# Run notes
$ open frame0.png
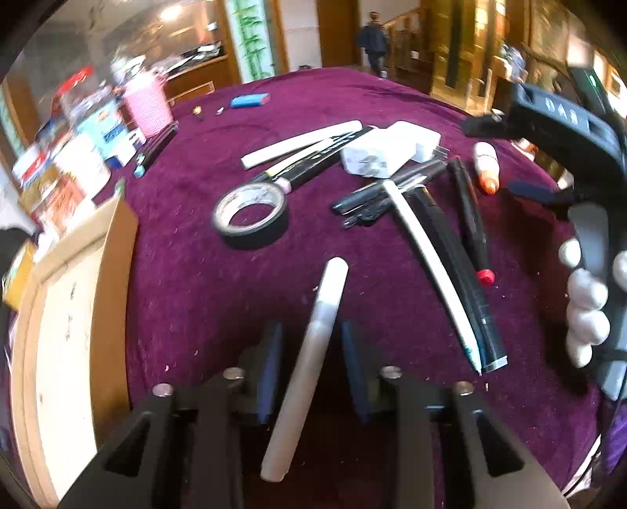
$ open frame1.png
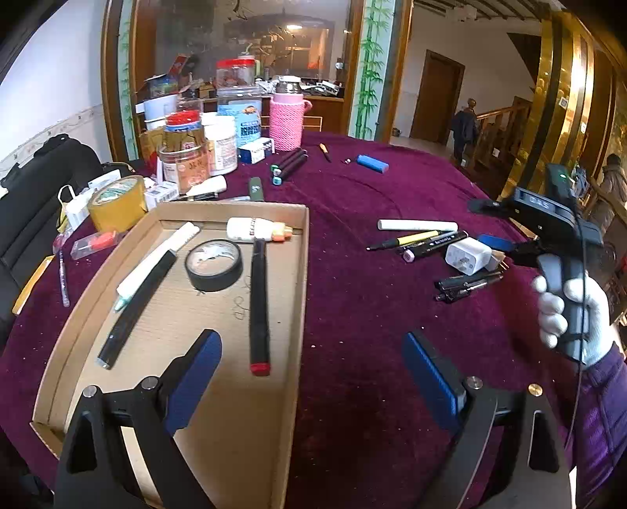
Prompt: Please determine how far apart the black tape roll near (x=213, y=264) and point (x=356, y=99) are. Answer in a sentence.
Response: Measured point to point, the black tape roll near (x=213, y=264) and point (x=356, y=99) are 136.2cm apart.

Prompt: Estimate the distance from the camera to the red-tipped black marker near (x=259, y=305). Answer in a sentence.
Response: The estimated depth of the red-tipped black marker near (x=259, y=305) from the camera is 19.1cm.

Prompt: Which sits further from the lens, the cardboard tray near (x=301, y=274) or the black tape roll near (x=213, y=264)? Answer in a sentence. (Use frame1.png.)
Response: From the camera's viewpoint, the farther of the black tape roll near (x=213, y=264) and the cardboard tray near (x=301, y=274) is the black tape roll.

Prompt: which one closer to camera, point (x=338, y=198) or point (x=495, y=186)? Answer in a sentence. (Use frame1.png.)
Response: Of the two, point (x=338, y=198) and point (x=495, y=186), the one nearest the camera is point (x=338, y=198).

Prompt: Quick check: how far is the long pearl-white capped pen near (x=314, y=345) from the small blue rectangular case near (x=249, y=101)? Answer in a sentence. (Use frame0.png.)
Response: Measured in 3D, the distance from the long pearl-white capped pen near (x=314, y=345) to the small blue rectangular case near (x=249, y=101) is 43.5cm.

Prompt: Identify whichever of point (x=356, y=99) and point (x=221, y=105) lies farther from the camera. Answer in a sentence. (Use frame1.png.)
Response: Of point (x=356, y=99) and point (x=221, y=105), the more distant from the viewpoint is point (x=356, y=99).

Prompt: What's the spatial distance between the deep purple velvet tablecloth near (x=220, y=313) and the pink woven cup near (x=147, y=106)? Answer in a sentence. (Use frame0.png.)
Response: Measured in 3D, the distance from the deep purple velvet tablecloth near (x=220, y=313) to the pink woven cup near (x=147, y=106) is 46.5cm.

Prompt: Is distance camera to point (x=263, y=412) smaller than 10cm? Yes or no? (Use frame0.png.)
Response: Yes.

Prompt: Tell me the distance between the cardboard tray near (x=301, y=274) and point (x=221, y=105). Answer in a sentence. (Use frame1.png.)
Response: Taking depth into account, the cardboard tray near (x=301, y=274) and point (x=221, y=105) are 44.2cm apart.

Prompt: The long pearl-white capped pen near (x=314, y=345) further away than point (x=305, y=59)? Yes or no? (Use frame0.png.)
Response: No.

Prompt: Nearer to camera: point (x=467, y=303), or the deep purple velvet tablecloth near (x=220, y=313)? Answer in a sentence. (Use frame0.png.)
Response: The nearer to the camera, of point (x=467, y=303) and the deep purple velvet tablecloth near (x=220, y=313), is point (x=467, y=303).

